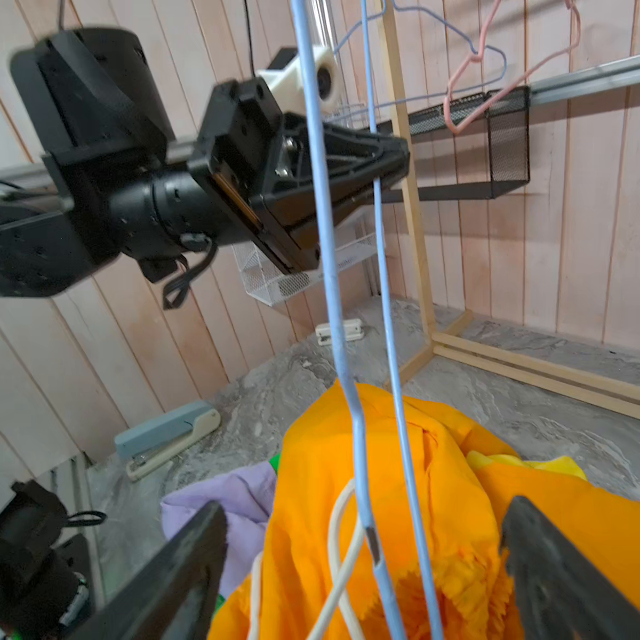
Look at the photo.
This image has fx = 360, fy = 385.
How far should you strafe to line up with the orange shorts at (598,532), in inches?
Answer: 6 in right, more or less.
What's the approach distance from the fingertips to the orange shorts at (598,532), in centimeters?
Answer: I'd say 8 cm.
